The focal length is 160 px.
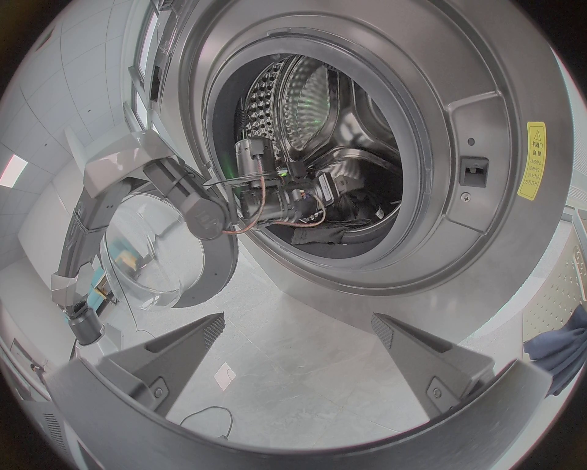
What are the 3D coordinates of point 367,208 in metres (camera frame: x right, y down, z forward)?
(0.174, -0.062, 0.352)

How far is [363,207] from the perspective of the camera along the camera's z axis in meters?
0.356

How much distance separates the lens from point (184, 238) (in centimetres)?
30.7

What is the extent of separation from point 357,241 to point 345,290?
0.101 metres

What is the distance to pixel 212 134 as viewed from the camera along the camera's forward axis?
0.204 metres

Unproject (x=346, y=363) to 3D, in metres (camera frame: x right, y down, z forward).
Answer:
(0.148, 0.364, 0.359)

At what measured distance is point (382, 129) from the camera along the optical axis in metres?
0.293

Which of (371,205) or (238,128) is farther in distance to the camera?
(371,205)

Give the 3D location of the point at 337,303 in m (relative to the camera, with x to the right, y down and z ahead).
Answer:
(0.107, 0.170, 0.366)

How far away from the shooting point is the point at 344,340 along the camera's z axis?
415 millimetres

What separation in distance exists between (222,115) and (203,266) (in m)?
0.336

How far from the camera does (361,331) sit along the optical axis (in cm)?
41.2

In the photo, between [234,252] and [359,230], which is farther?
[234,252]

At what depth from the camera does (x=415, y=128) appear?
0.079 metres

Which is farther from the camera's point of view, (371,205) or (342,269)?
(371,205)

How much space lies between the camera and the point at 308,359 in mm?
408

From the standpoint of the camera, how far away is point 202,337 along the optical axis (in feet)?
0.230

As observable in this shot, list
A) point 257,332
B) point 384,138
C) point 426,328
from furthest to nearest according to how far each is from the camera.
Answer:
point 257,332 > point 384,138 > point 426,328

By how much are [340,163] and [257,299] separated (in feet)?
2.094

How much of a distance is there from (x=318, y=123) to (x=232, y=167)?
269 mm

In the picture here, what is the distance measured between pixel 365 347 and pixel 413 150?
492mm

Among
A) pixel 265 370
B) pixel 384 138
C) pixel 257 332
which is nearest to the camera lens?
pixel 384 138

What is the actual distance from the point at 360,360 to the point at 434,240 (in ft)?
1.364
